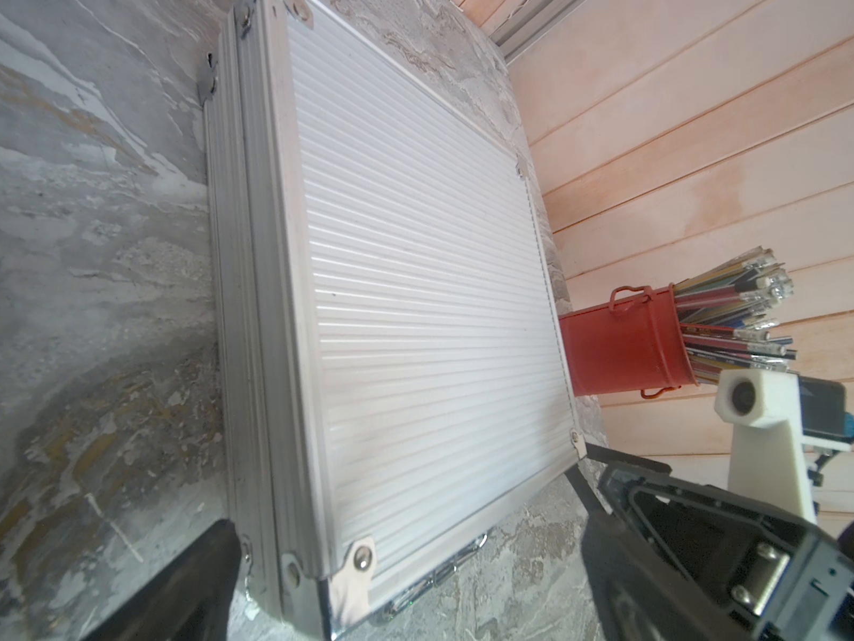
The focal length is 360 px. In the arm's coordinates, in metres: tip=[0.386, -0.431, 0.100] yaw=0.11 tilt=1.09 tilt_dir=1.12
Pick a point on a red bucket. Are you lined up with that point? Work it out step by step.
Red bucket: pixel (622, 337)
Going straight down, the gripper lands at: (369, 526)
Offset right in the image ≈ 0.293 m
Offset up in the image ≈ 0.132 m
Image right, in the arm's axes = (cos(yaw), sin(yaw)) = (cos(0.11), sin(0.11)) = (0.994, 0.110)
Image up, in the arm's axes = (-sin(yaw), cos(yaw)) = (-0.110, 0.994)
Move = offset right * image right + offset up * image up = 0.293 * (0.994, 0.110) + 0.132 * (-0.110, 0.994) = (0.277, 0.163) m
Goal = tip + move = (0.386, -0.431) + (0.277, 0.163) = (0.663, -0.268) m
Distance to move = sqrt(0.277^2 + 0.163^2) = 0.321 m
Lined up (within 0.02 m)? 0.321 >= 0.02, so no
